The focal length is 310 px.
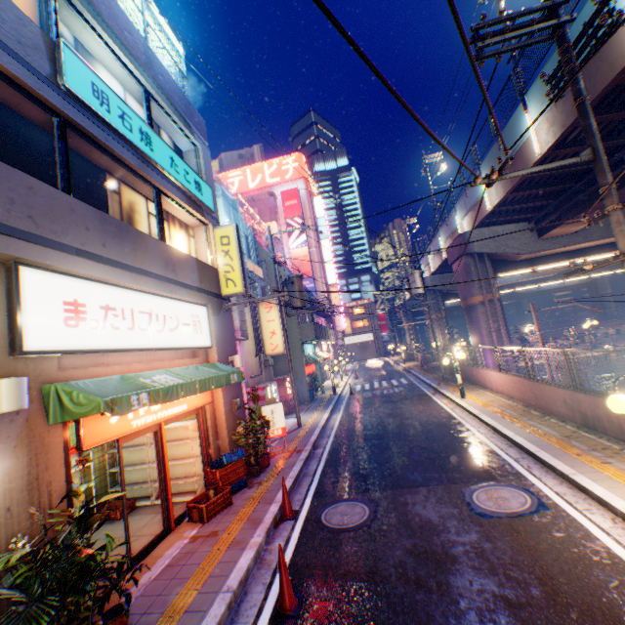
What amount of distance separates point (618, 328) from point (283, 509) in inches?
1239

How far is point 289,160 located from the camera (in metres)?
46.8

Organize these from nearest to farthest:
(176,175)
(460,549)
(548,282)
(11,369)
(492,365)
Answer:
(11,369) → (460,549) → (176,175) → (492,365) → (548,282)

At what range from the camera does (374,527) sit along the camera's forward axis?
614cm

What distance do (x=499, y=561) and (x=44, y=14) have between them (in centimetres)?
1306

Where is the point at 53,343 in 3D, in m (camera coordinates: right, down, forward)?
(-3.98, 0.47, 4.80)

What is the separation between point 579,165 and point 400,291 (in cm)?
1172

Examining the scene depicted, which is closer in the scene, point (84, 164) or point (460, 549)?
point (460, 549)

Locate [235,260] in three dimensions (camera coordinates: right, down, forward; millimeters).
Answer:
(-2670, -1819, 10883)

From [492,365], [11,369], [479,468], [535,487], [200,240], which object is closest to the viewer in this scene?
[11,369]

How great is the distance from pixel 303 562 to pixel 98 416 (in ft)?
14.5

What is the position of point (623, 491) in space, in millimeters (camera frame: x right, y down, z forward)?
(5571, 3210, 5598)

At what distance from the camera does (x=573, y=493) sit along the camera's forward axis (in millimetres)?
6125

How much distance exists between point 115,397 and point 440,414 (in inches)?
498

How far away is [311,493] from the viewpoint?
809cm

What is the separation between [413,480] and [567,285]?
194 ft

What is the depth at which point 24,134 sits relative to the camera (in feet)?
18.2

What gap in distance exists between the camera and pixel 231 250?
10.9 m

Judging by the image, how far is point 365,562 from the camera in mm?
5227

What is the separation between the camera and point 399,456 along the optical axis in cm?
957

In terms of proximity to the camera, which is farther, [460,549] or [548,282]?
[548,282]

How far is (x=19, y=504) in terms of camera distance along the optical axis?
13.5ft

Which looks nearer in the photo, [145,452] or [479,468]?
[479,468]
